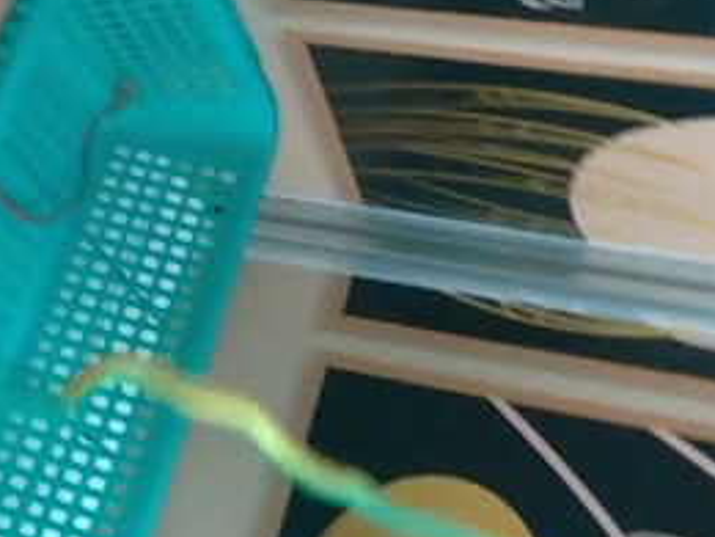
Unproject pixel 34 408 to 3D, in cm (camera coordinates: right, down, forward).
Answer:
(-18.0, 7.7, 61.3)

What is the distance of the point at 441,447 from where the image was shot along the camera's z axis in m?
0.807

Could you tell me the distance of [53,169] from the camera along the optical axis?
61.9 centimetres

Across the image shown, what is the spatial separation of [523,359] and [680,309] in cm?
11.9

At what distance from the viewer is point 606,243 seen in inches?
31.68

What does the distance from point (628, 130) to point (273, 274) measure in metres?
0.335

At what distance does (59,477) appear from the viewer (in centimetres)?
59.8

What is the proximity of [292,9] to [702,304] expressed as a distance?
1.225ft

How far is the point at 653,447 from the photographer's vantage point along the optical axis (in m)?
0.777

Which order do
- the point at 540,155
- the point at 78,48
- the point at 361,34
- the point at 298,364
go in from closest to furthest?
the point at 78,48, the point at 361,34, the point at 540,155, the point at 298,364

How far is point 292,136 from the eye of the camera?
2.581 ft

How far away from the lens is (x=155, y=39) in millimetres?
594

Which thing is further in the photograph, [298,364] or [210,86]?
[298,364]

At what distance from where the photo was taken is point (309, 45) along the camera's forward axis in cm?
67.5

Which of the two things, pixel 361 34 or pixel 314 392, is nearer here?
pixel 361 34

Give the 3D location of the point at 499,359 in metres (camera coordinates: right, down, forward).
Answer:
(0.105, 0.066, 0.825)

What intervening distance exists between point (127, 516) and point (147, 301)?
120mm

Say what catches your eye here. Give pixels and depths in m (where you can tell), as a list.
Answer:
- yellow-green cable (290, 458)
- metal post (705, 293): 0.795 m
